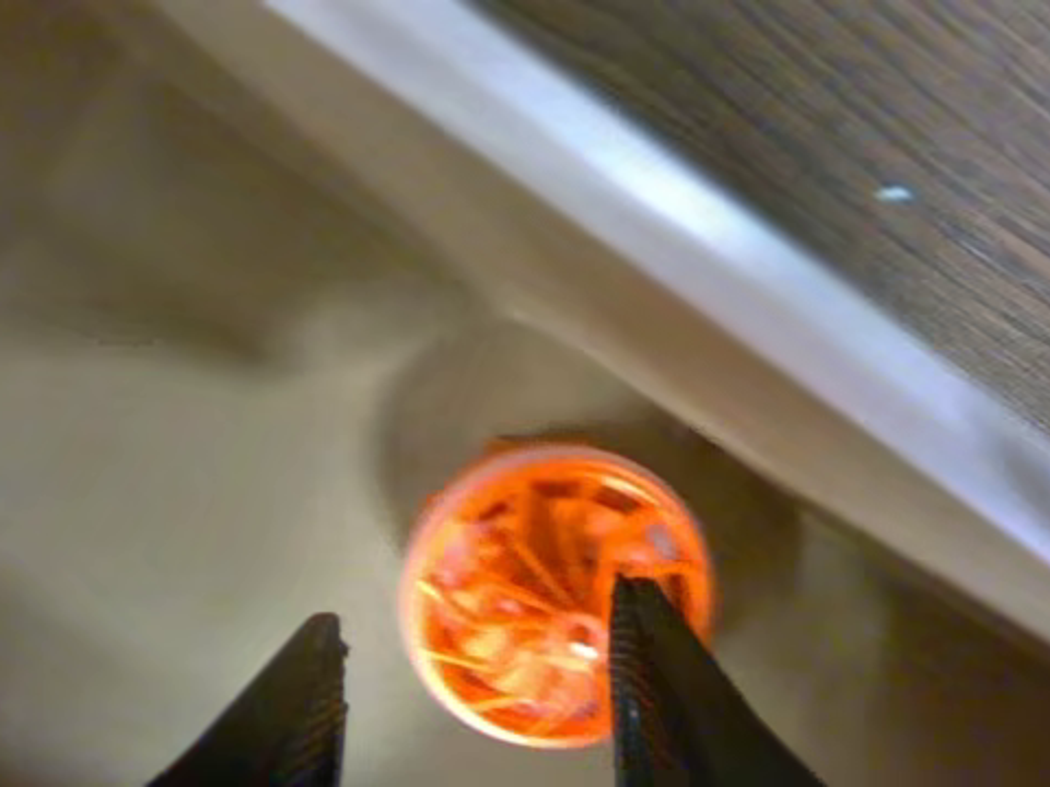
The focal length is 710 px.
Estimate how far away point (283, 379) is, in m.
0.136
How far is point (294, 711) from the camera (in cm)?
6.7
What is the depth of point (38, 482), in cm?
13.8
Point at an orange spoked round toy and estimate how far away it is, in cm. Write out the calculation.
Pixel: (554, 521)
Edges: (437, 699), (659, 482)
Size in pixels = √((659 − 437)² + (699 − 482)²) = 310 px
Physical size ≈ 5.3 cm
Depth = focal length × physical size ÷ size in pixels = 710 × 5.3 ÷ 310 = 12.1 cm
